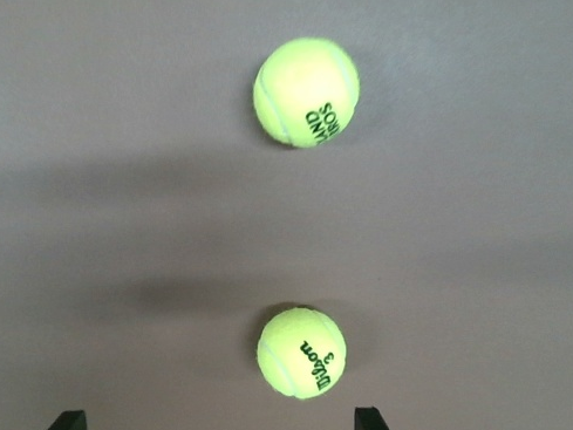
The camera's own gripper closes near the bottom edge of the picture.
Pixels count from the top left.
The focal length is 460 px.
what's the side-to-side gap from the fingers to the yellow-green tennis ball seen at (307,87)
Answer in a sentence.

The side-to-side move that centers the gripper on the yellow-green tennis ball seen at (307,87) is 0.046 meters to the right.

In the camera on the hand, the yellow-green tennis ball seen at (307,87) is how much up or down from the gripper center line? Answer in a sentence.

Measured in the wrist cam image, the yellow-green tennis ball seen at (307,87)'s vertical distance from the end effector's aim line is 0.145 meters up.

